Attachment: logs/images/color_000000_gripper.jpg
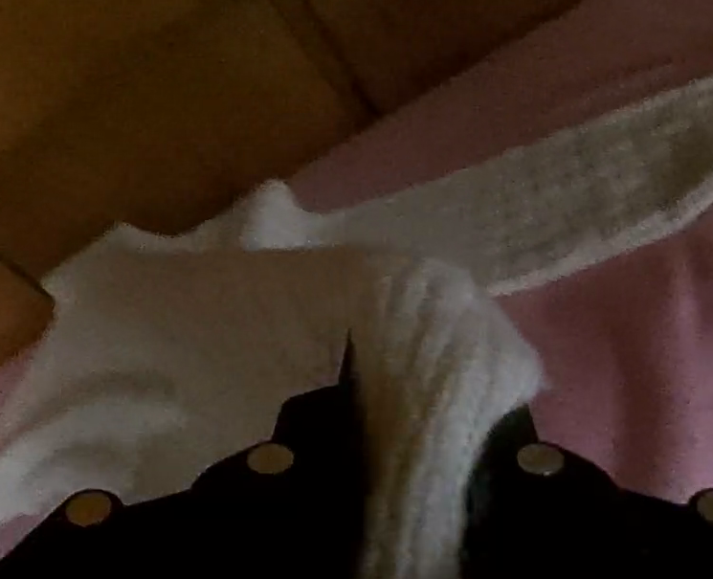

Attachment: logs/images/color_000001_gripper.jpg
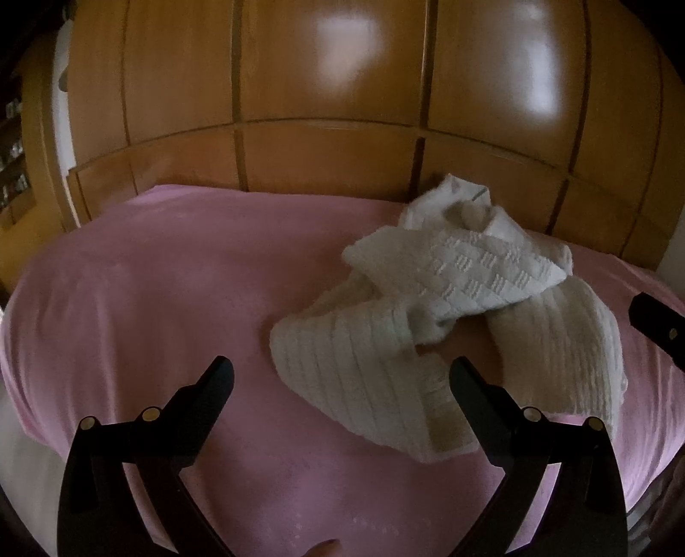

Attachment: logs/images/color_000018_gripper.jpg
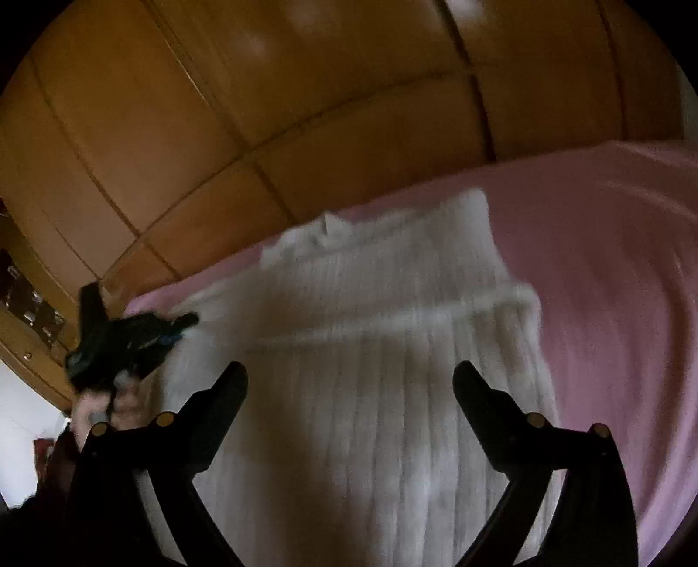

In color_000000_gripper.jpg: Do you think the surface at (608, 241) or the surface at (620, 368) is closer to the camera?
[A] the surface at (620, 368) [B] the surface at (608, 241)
A
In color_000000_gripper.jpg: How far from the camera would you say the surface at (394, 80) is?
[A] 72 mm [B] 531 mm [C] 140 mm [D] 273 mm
B
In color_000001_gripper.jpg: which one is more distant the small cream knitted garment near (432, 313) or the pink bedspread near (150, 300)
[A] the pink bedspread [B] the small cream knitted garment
A
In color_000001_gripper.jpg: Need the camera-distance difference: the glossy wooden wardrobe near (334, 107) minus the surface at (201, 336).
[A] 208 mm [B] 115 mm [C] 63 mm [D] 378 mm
A
